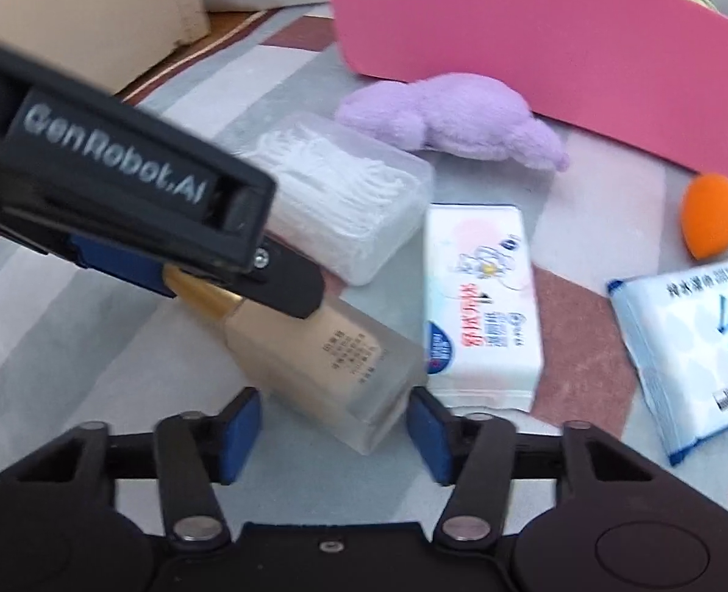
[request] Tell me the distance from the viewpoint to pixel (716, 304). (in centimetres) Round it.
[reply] It's 16 centimetres away.
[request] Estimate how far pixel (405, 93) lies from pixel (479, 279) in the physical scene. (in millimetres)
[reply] Around 111 millimetres, point to point.
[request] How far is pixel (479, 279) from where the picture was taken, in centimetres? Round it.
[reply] Pixel (479, 279) sits about 17 centimetres away.
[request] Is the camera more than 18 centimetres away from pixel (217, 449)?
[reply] No.
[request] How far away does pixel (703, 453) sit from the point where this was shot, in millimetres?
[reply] Pixel (703, 453) sits about 145 millimetres away.
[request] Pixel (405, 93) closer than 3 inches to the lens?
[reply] No.
